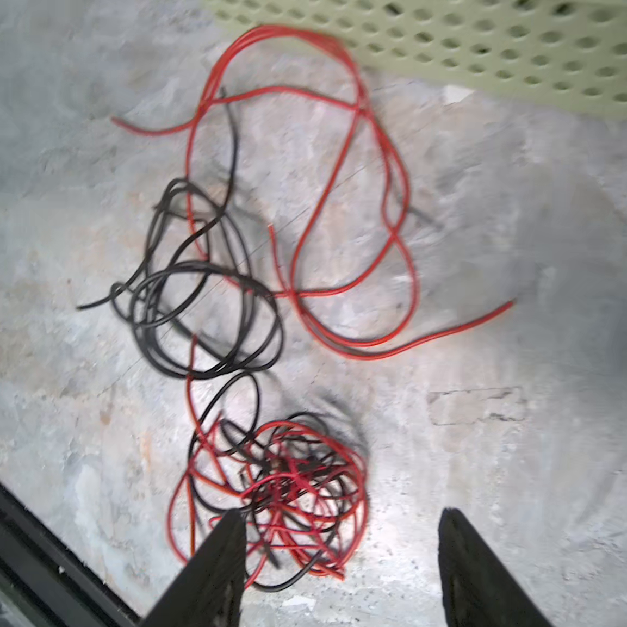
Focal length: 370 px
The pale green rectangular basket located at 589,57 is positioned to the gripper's right.
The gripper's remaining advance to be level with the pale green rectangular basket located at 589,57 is 0.146 meters.
